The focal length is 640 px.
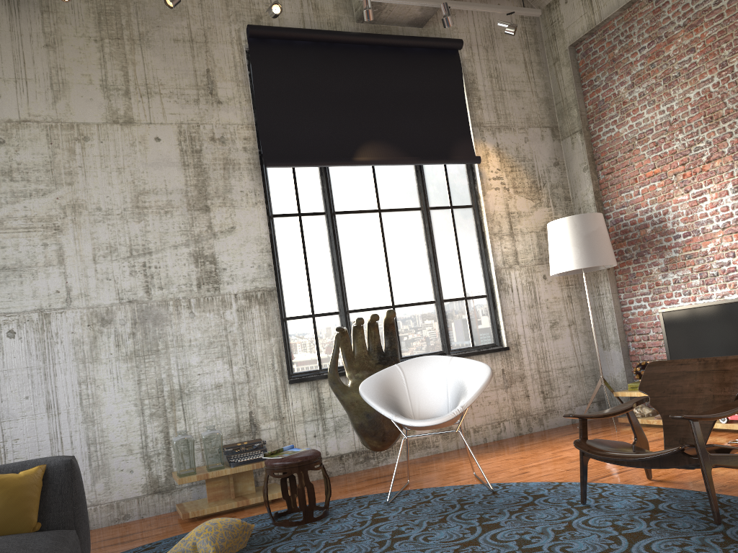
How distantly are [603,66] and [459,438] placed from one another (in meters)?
4.43

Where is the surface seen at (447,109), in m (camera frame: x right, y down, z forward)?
(0.88, -2.10, 7.17)

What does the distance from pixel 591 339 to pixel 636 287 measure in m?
0.85

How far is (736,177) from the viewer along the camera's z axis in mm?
5844

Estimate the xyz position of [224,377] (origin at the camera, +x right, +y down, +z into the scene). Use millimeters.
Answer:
(-1328, 741, 5872)

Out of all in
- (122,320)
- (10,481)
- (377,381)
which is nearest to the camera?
(10,481)

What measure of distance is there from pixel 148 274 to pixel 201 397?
1.20 metres

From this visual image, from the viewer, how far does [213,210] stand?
6.04 metres

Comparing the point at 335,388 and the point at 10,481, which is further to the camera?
the point at 335,388

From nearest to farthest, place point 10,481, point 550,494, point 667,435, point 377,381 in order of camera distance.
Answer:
1. point 10,481
2. point 667,435
3. point 550,494
4. point 377,381

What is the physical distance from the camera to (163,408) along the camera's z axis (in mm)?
5635

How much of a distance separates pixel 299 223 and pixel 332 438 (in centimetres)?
216

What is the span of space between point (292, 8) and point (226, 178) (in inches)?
79.1

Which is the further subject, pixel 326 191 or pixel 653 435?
pixel 326 191

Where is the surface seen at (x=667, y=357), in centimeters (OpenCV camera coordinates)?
(294, 60, 630)

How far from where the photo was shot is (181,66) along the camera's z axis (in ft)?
20.0

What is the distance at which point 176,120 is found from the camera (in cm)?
602

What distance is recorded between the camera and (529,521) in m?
3.79

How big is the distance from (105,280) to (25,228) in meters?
0.77

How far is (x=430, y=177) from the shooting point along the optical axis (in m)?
7.12

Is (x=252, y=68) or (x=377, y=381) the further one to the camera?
(x=252, y=68)

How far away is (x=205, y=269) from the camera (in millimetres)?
5935

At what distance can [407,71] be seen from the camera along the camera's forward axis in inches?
276
